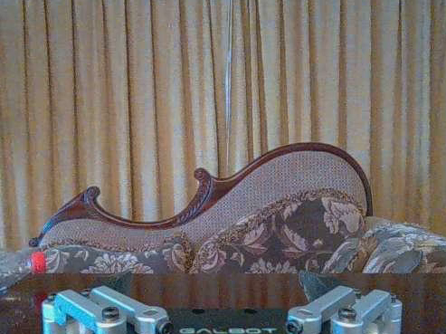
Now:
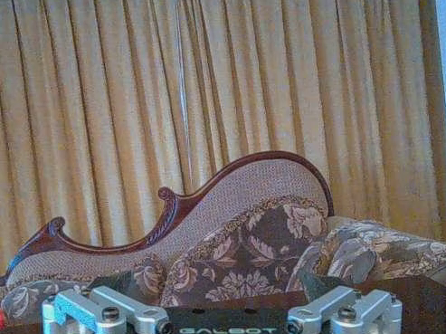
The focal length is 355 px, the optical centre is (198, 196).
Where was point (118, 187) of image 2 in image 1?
[153, 165]
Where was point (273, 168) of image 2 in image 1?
[314, 160]
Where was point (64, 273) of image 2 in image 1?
[95, 241]
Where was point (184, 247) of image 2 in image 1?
[214, 229]
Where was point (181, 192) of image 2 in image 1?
[216, 175]
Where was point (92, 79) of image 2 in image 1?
[139, 54]
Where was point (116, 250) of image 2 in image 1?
[146, 225]
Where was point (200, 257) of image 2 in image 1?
[230, 241]
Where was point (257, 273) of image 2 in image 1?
[287, 263]
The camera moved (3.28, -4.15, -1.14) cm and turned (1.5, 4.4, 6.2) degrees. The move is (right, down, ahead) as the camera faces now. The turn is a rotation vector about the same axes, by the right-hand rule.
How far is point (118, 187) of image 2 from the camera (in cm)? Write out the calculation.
Match in image 1: (153, 165)
Lens distortion: small
With the camera's turn undone = (153, 165) rotated by (-1.5, -4.4, -6.2) degrees = (122, 181)
Disparity in y = 181 − 187 = -6 px, too small to triangulate
Estimated depth ≈ 226.8 cm
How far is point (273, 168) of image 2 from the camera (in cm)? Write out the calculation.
Match in image 1: (314, 160)
Lens distortion: small
With the camera's turn undone = (314, 160) rotated by (-1.5, -4.4, -6.2) degrees = (280, 159)
Disparity in y = 159 − 168 = -9 px, too small to triangulate
Estimated depth ≈ 172.8 cm
